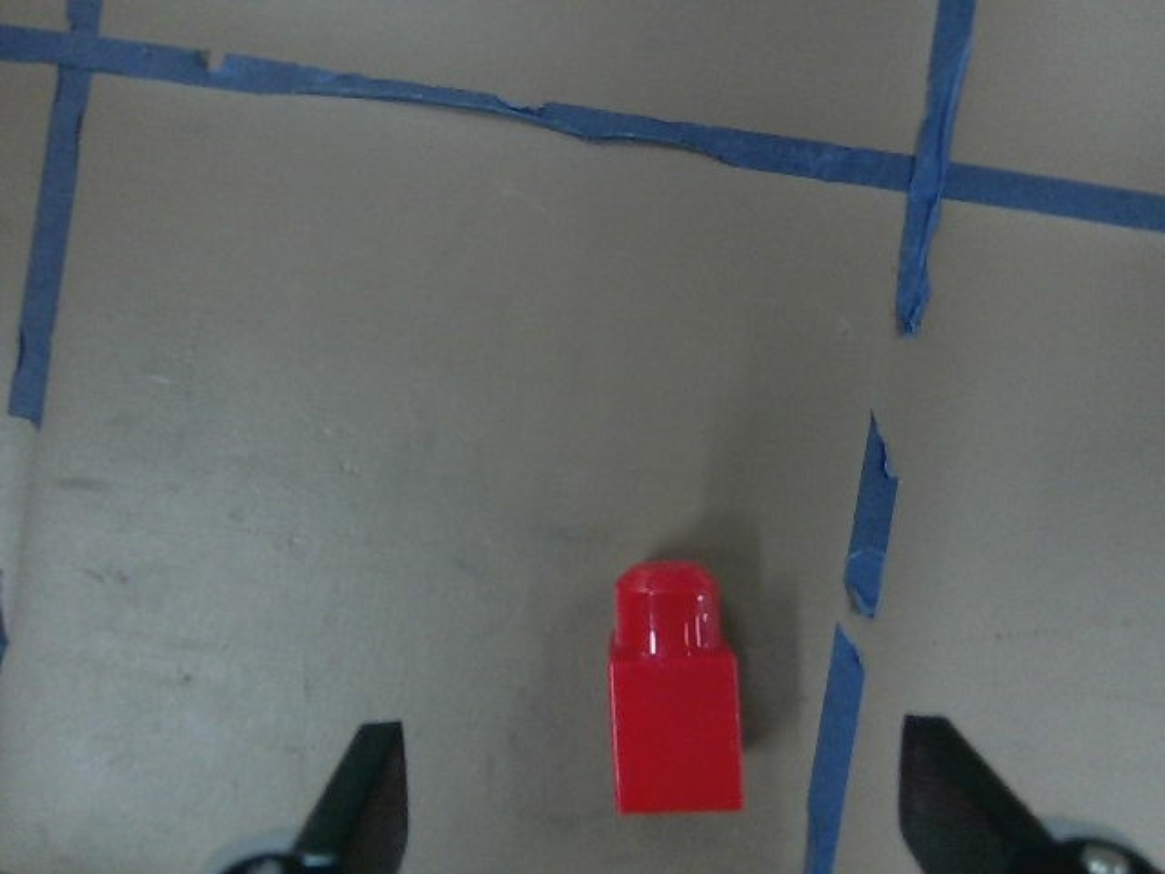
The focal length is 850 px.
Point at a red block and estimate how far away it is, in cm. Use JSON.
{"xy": [674, 712], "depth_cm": 20.3}
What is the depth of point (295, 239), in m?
0.233
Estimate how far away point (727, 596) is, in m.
0.233
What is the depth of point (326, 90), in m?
0.231
